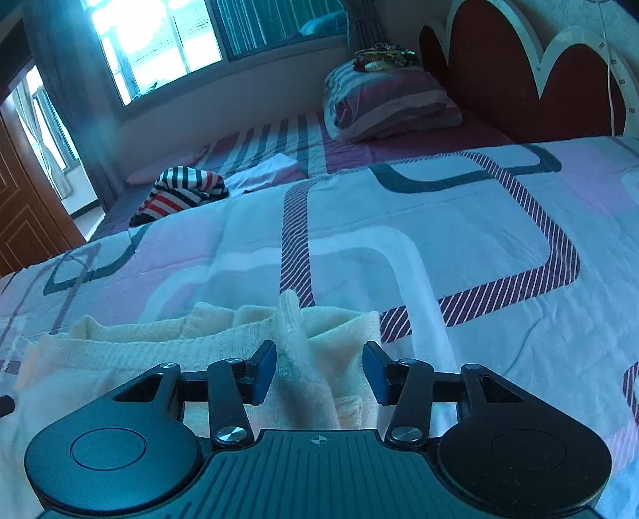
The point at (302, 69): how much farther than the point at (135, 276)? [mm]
Around 1107 mm.
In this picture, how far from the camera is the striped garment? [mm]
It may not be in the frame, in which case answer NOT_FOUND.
Around 781 mm.
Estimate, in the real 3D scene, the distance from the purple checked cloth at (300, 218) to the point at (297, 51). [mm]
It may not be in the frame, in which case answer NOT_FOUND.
NOT_FOUND
